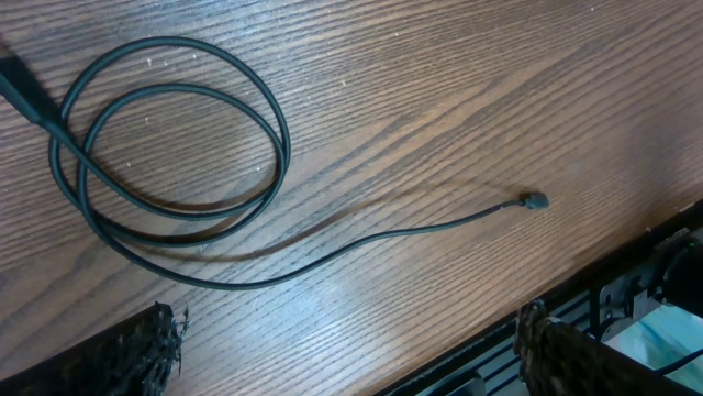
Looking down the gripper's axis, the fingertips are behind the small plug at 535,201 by 179 mm.
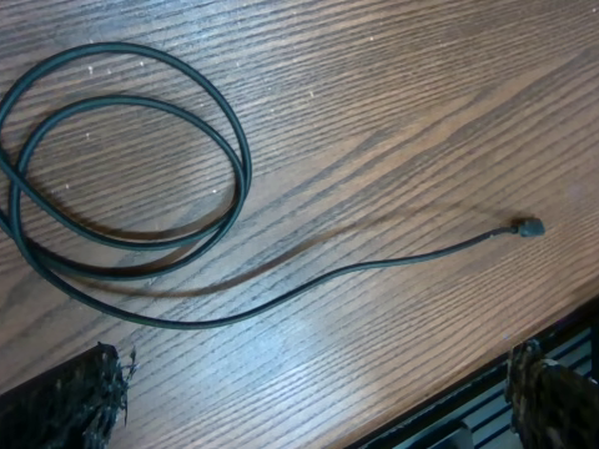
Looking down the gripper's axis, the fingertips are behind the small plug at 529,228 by 178 mm.
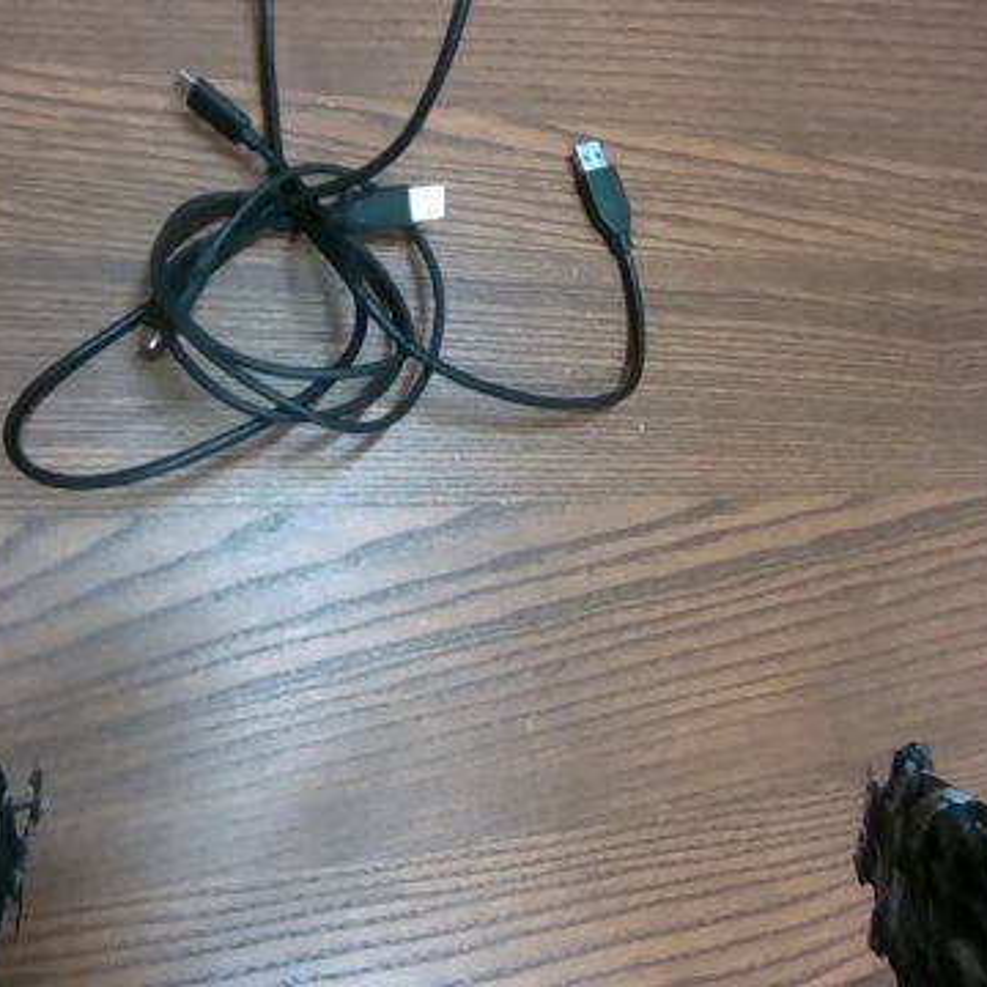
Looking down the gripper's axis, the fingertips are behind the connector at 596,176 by 320 mm.
